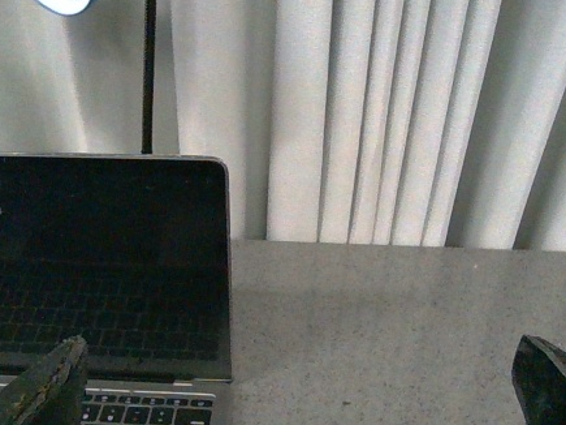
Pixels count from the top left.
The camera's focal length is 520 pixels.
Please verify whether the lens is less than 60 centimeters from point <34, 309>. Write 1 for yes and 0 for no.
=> 1
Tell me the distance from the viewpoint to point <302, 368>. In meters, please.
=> 0.450 meters.
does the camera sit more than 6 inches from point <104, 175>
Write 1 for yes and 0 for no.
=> 1
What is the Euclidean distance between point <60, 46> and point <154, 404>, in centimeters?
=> 36.2 centimeters.
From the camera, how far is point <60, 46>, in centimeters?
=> 51.5 centimeters.
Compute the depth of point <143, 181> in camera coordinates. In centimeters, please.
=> 29.8 centimeters.
